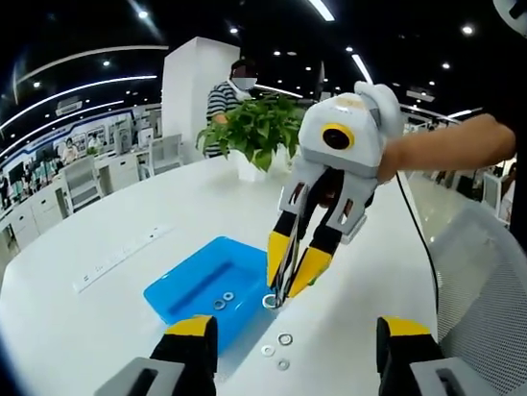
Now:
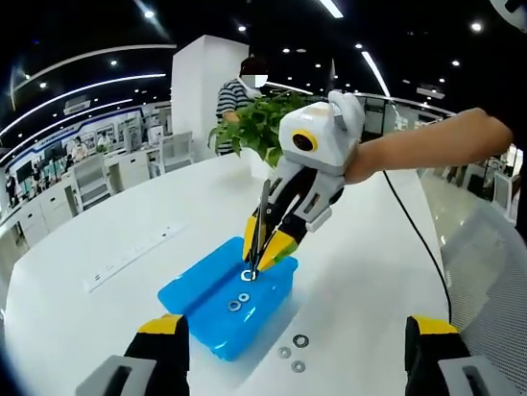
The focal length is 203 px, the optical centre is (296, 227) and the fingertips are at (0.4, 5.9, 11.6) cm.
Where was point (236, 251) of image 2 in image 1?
[223, 251]
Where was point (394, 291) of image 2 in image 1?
[379, 291]
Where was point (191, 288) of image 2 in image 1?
[177, 287]
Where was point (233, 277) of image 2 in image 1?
[219, 276]
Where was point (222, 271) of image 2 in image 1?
[208, 270]
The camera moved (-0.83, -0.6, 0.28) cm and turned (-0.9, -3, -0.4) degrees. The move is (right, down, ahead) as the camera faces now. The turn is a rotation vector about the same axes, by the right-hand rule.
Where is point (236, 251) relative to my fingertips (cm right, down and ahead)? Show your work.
Match in image 1: (223, 251)
Lens distortion: small
With the camera's turn undone = (223, 251) rotated by (0.9, 3, 0.4) degrees = (235, 247)
Disparity in y = 247 − 251 = -4 px, too small to triangulate
Estimated depth ≈ 32.9 cm
Right of the camera ≈ -10.0 cm
Down from the camera ≈ 4.0 cm
From the fingertips = (right, down, depth) − fingertips = (-10.0, 4.0, 32.9) − (0.4, 5.9, 11.6) = (-10.4, -1.9, 21.3) cm
Would the fingertips close on that exact spot? no
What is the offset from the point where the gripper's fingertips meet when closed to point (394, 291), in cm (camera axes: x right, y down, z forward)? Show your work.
Match in image 1: (379, 291)
Lens distortion: too large to triangulate
Estimated depth ≈ 29.6 cm
Right of the camera ≈ 16.2 cm
Down from the camera ≈ 10.6 cm
From the fingertips = (right, down, depth) − fingertips = (16.2, 10.6, 29.6) − (0.4, 5.9, 11.6) = (15.8, 4.7, 18.0) cm
Would the fingertips close on that exact spot? no
